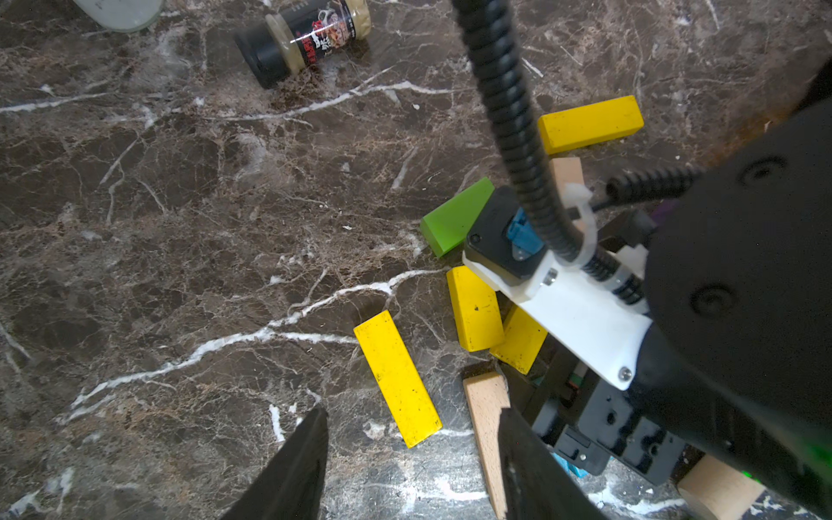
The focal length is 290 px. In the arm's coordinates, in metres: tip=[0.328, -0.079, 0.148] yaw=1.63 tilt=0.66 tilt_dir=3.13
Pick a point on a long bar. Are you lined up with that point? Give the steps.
Long bar: pixel (395, 378)
Where the gripper would land if lowered vertically: (403, 365)
Offset right in the image ≈ -0.005 m
Offset up in the image ≈ -0.008 m
Image right, in the arm's axes = (cos(yaw), sin(yaw)) = (cos(1.63), sin(1.63)) = (-0.059, 0.998)
Image up, in the arm's axes = (-sin(yaw), cos(yaw)) = (-0.998, -0.059)
Move = offset right × image right + offset up × image up = -0.005 × (-0.059, 0.998) + (-0.008) × (-0.998, -0.059) = (0.008, -0.005) m
Target = tip + move = (0.328, -0.079) + (0.008, -0.005) = (0.336, -0.084) m
Distance to move = √(0.008² + (-0.005)²) = 0.009 m
Lined up (within 0.02 m)? 0.009 < 0.02, so yes
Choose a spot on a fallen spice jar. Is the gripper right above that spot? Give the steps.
Fallen spice jar: pixel (307, 40)
Where the gripper would land if lowered vertically: (403, 365)
Offset right in the image ≈ -0.077 m
Offset up in the image ≈ 0.237 m
Image right, in the arm's axes = (cos(yaw), sin(yaw)) = (cos(1.63), sin(1.63)) = (-0.059, 0.998)
Image up, in the arm's axes = (-sin(yaw), cos(yaw)) = (-0.998, -0.059)
Move = offset right × image right + offset up × image up = -0.077 × (-0.059, 0.998) + 0.237 × (-0.998, -0.059) = (-0.232, -0.091) m
Target = tip + move = (0.328, -0.079) + (-0.232, -0.091) = (0.096, -0.170) m
Distance to move = √((-0.232)² + (-0.091)²) = 0.249 m
Lined up (within 0.02 m)? 0.249 ≥ 0.02, so no
